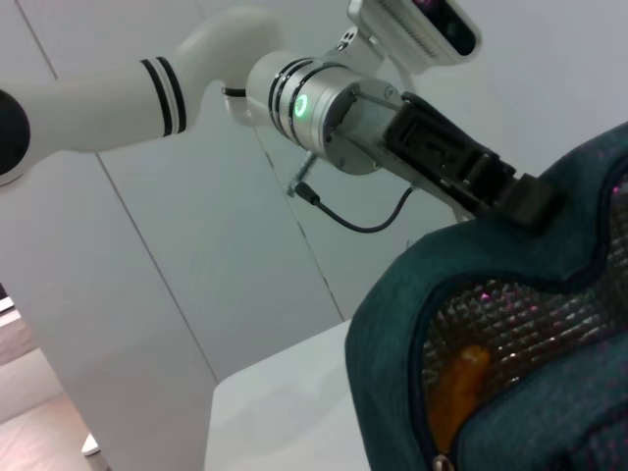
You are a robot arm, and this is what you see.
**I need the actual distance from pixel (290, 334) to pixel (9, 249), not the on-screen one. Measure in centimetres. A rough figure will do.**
Just about 75 centimetres.

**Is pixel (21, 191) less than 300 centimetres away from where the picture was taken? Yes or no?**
yes

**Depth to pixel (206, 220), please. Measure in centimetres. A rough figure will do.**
I'd say 154 centimetres.

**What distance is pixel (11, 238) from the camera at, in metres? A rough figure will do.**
Approximately 1.52 metres.

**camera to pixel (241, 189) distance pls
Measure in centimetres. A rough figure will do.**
Somewhere near 153 centimetres.

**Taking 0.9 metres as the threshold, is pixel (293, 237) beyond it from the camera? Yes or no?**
yes

